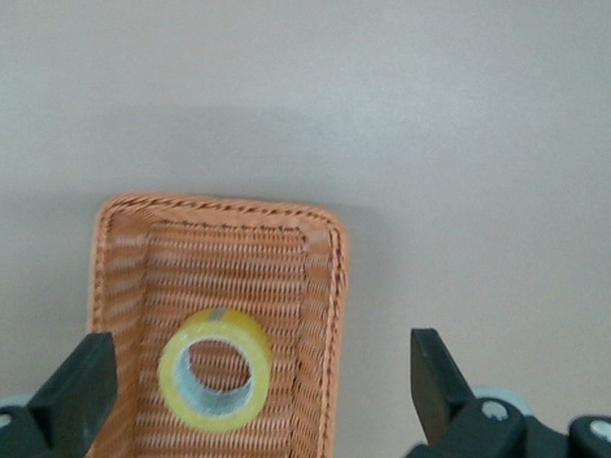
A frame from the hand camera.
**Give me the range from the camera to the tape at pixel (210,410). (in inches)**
Its depth is about 19.9 in.

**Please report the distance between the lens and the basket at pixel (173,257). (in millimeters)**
I'd say 537 mm.

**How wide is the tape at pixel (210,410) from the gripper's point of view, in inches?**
4.3 in, roughly.

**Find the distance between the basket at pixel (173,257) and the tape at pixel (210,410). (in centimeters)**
That's roughly 15.9 cm.

